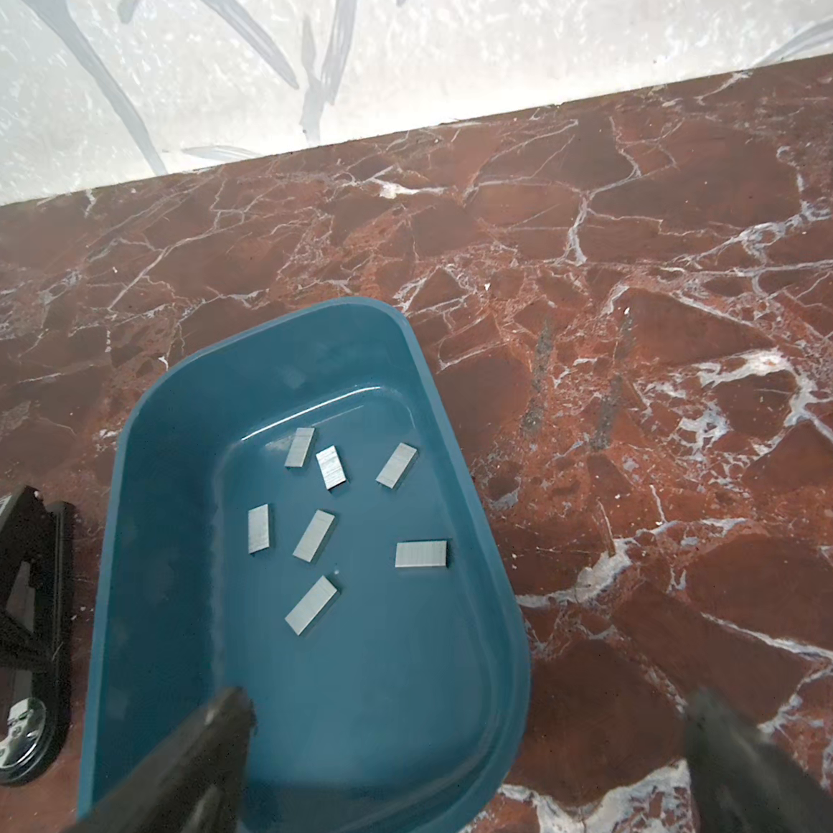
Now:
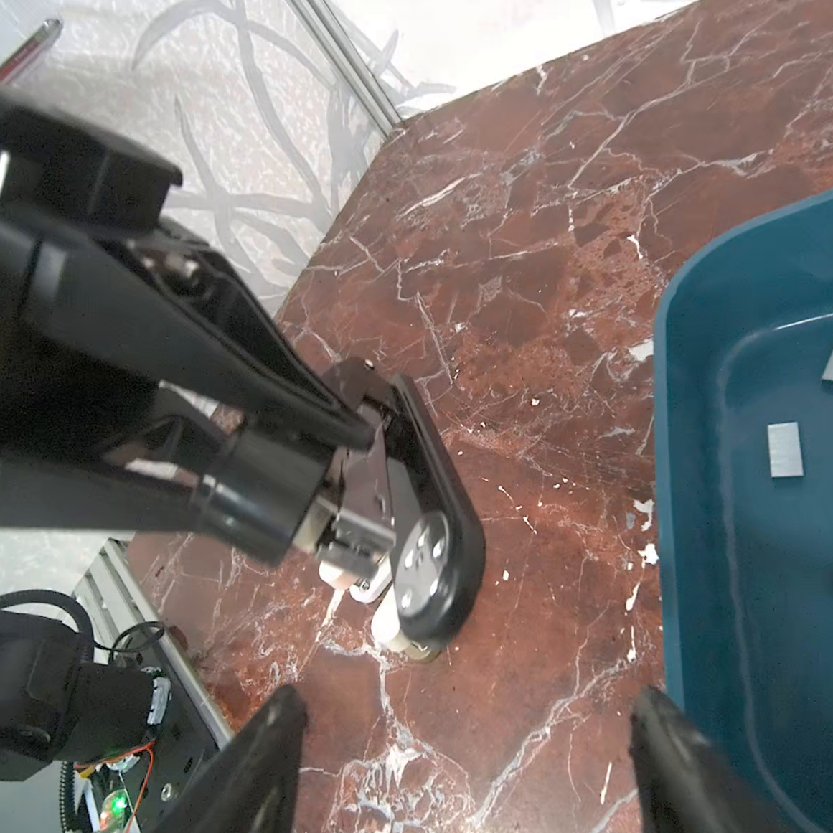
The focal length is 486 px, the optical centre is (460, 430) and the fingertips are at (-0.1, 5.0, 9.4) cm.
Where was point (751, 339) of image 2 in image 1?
[242, 440]
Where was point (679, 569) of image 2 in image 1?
[109, 668]
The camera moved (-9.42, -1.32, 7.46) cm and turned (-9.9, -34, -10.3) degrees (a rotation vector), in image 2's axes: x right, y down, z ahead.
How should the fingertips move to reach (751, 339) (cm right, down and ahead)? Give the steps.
Match in image 1: (242, 440)
Lens distortion: small
Corrected for the turn = (242, 440) rotated by (9.9, 34, 10.3) degrees = (552, 344)
Parallax in x = 552 - 751 = -199 px
Pixels from centre = 552 - 460 = 92 px
Depth = (focal length · move right - pixels from centre · move ahead) / parallax = (486 · (-9.42) - 92 · 7.46) / (-199) = (-4578.12 - 686.32) / (-199) = -5264.44 / (-199) = 26.5 cm
Right of the camera ≈ 16.0 cm
Down from the camera ≈ -4.7 cm
From the fingertips = (right, down, depth) - fingertips = (16.0, -4.7, 26.5) - (-0.1, 5.0, 9.4) = (16.1, -9.7, 17.1) cm
Between the fingers? no
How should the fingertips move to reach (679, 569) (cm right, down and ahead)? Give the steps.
Match in image 1: (109, 668)
Lens distortion: small
Corrected for the turn = (109, 668) rotated by (9.9, 34, 10.3) degrees = (431, 507)
Parallax in x = 431 - 679 = -248 px
Pixels from centre = 431 - 460 = -29 px
Depth = (focal length · move right - pixels from centre · move ahead) / parallax = (486 · (-9.42) - (-29) · 7.46) / (-248) = (-4578.12 - (-216.34)) / (-248) = -4361.78 / (-248) = 17.6 cm
Right of the camera ≈ 8.0 cm
Down from the camera ≈ 4.7 cm
From the fingertips = (right, down, depth) - fingertips = (8.0, 4.7, 17.6) - (-0.1, 5.0, 9.4) = (8.1, -0.3, 8.2) cm
Between the fingers? no
